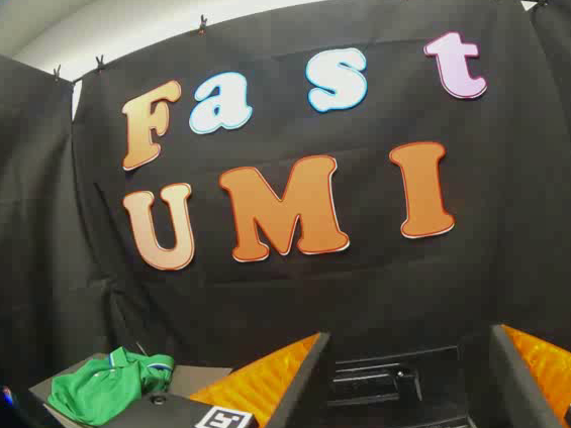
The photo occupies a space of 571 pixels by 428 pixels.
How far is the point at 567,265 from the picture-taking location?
2.506 ft

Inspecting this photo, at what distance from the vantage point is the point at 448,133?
88.5 cm

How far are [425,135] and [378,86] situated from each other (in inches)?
9.72

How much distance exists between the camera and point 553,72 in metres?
0.768

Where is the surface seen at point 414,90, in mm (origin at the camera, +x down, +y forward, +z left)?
(-459, 910, -387)

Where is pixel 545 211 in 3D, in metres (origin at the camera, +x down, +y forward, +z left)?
(0.001, 0.790, -0.807)

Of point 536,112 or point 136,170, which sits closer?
point 536,112

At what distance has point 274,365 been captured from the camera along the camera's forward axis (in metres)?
0.116

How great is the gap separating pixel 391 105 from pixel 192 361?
1.346m

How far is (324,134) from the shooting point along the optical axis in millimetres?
993

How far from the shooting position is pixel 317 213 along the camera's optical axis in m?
0.993

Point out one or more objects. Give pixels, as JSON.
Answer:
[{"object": "green garment", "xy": [107, 386]}]

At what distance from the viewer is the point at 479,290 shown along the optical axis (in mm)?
867

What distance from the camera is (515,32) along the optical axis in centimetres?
80.9

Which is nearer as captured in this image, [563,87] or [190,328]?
[563,87]

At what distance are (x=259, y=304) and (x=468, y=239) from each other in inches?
28.42

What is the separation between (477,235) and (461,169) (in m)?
0.247
